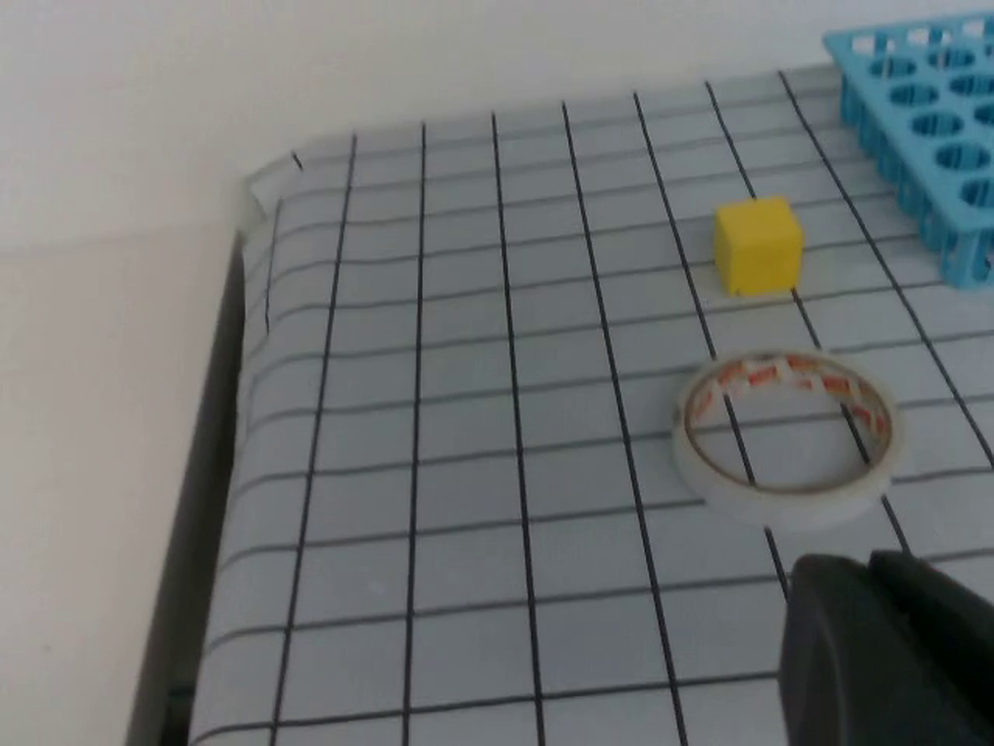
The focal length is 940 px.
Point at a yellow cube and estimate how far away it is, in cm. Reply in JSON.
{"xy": [757, 232], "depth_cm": 49.0}
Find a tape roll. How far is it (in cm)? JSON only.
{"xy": [819, 505], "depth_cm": 38.5}
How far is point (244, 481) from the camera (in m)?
0.459
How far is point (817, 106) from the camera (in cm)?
64.7
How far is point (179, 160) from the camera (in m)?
0.713
